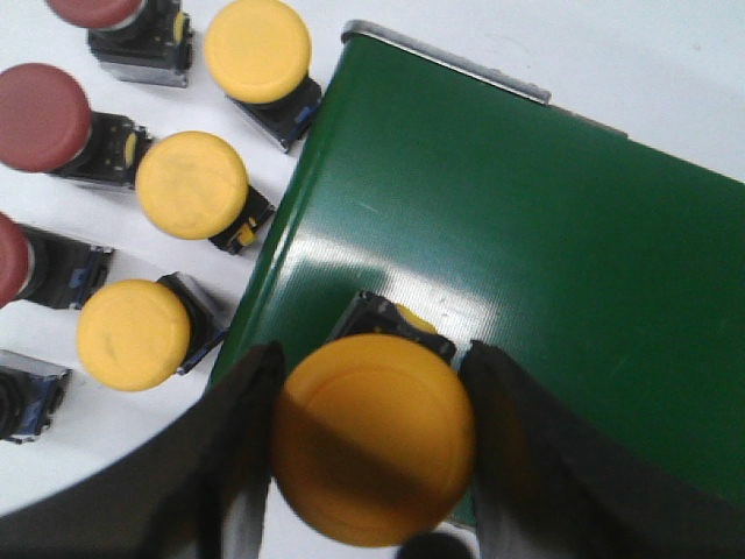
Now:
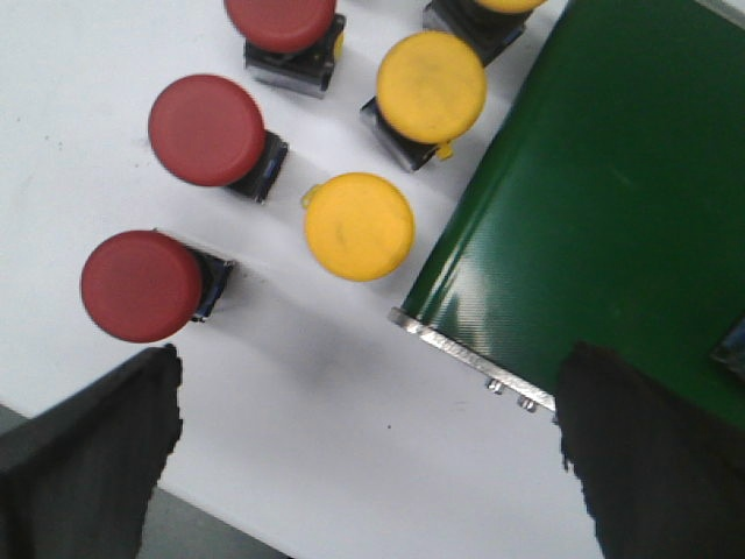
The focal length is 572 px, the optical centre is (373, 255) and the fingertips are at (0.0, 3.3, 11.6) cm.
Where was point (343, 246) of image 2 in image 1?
[113, 358]
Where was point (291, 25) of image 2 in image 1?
[41, 148]
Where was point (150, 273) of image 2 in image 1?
out of view
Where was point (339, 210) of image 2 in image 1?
[105, 323]
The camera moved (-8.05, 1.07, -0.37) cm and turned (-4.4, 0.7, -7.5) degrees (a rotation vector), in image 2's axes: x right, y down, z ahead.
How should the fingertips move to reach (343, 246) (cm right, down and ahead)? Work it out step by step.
Same point in image 1: (113, 358)
Lens distortion: small
Without the rotation = (113, 358) rotated by (4.4, -0.7, 7.5) degrees = (98, 279)
Shift in x = 98 - 343 = -245 px
Pixels from centre = 98 - 373 = -275 px
Depth = (focal length · move right - pixels from centre · move ahead) / shift = (572 · (-8.05) - (-275) · (-0.37)) / (-245) = (-4604.6 - 101.75) / (-245) = -4706.35 / (-245) = 19.2 cm
Right of the camera = (x - centre x) · depth / focal length = (343 - 373) · 19.2 / 572 = -1.0 cm
Down from the camera = (y - centre y) · depth / focal length = (246 - 255) · 19.2 / 572 = -0.3 cm
From the fingertips = (right, down, depth) - fingertips = (-1.0, -0.3, 19.2) - (0.0, 3.3, 11.6) = (-1.0, -3.6, 7.6) cm
Would closing now pinch that exact spot? no
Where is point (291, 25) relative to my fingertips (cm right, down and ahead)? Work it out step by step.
Same point in image 1: (41, 148)
Lens distortion: small
Without the rotation = (41, 148) rotated by (4.4, -0.7, 7.5) degrees = (45, 56)
Shift in x = 45 - 291 = -246 px
Pixels from centre = 45 - 373 = -328 px
Depth = (focal length · move right - pixels from centre · move ahead) / shift = (572 · (-8.05) - (-328) · (-0.37)) / (-246) = (-4604.6 - 121.36) / (-246) = -4725.96 / (-246) = 19.2 cm
Right of the camera = (x - centre x) · depth / focal length = (291 - 373) · 19.2 / 572 = -2.8 cm
Down from the camera = (y - centre y) · depth / focal length = (25 - 255) · 19.2 / 572 = -7.7 cm
From the fingertips = (right, down, depth) - fingertips = (-2.8, -7.7, 19.2) - (0.0, 3.3, 11.6) = (-2.8, -11.0, 7.6) cm
Would closing now pinch that exact spot? no
